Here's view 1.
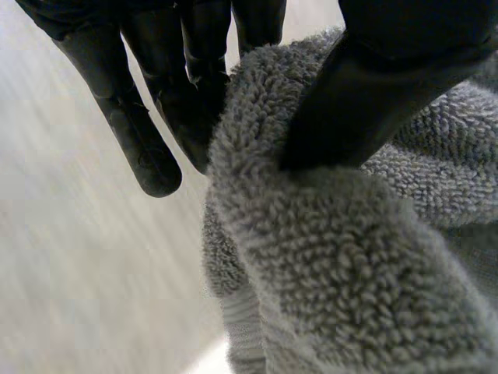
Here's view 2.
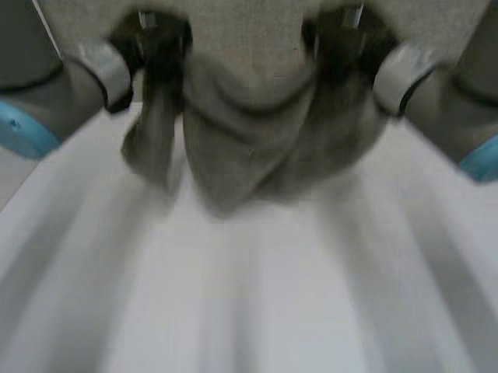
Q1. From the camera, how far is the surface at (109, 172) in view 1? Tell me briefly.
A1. It's about 50.4 centimetres away.

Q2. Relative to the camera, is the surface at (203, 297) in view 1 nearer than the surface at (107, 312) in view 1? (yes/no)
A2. no

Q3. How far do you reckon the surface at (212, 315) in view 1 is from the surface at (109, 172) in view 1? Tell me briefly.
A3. roughly 31.4 centimetres

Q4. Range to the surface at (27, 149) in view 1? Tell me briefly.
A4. 45.1 centimetres.

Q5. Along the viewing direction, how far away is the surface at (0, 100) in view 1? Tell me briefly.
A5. The camera is 44.2 centimetres from the surface at (0, 100) in view 1.

